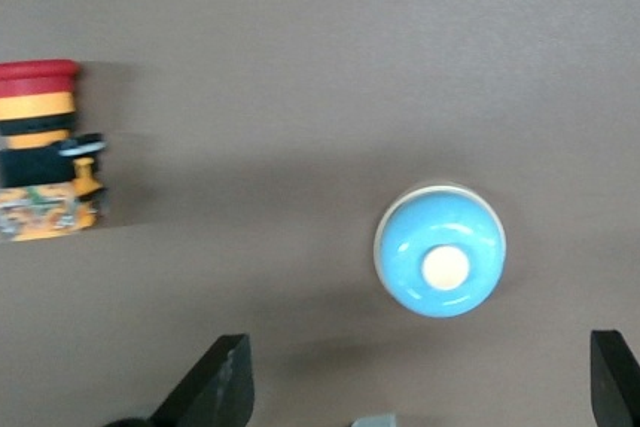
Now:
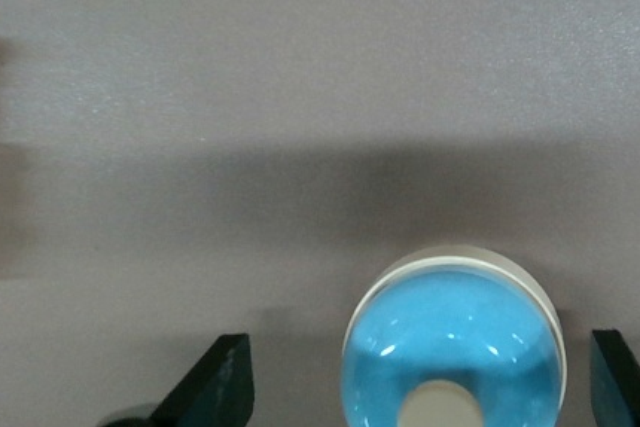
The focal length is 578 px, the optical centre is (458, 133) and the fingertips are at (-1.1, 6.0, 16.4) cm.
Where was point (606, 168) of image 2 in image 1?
[522, 132]
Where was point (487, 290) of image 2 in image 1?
[461, 202]
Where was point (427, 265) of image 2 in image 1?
[423, 194]
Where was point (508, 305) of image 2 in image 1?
[473, 208]
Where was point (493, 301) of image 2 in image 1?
[465, 207]
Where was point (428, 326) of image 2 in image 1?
[430, 224]
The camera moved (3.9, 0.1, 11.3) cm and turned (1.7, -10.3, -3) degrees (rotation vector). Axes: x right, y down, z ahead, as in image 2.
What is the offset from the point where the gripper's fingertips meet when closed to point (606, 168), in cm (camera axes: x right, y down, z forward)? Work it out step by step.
Match in image 1: (522, 132)
Lens distortion: small, but the shift is too small to rely on once the turn is undone
Depth by eye: about 16.7 cm
Right of the camera = (x - centre x) * depth / focal length = (606 - 458) * 16.7 / 578 = 4.3 cm
Down from the camera = (y - centre y) * depth / focal length = (168 - 133) * 16.7 / 578 = 1.0 cm
From the fingertips = (right, down, depth) - fingertips = (4.3, 1.0, 16.7) - (-1.1, 6.0, 16.4) = (5.4, -5.0, 0.3) cm
If I closed now, would that point be between the fingertips? no
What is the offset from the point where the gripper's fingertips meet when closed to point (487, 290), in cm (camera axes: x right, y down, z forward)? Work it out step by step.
Match in image 1: (461, 202)
Lens distortion: small
Without the rotation = (461, 202) rotated by (-1.7, 10.3, 3) degrees = (562, 224)
Parallax in x = 562 - 487 = 75 px
Pixels from centre = 562 - 458 = 104 px
Depth = (focal length * move right - pixels from centre * move ahead) / parallax = (578 * 3.9 - 104 * 11.3) / 75 = (2254.2 - 1175.2) / 75 = 1079 / 75 = 14.4 cm
Right of the camera = (x - centre x) * depth / focal length = (487 - 458) * 14.4 / 578 = 0.7 cm
Down from the camera = (y - centre y) * depth / focal length = (290 - 133) * 14.4 / 578 = 3.9 cm
From the fingertips = (right, down, depth) - fingertips = (0.7, 3.9, 14.4) - (-1.1, 6.0, 16.4) = (1.8, -2.1, -2.0) cm
If I closed now, would that point be between the fingertips? no
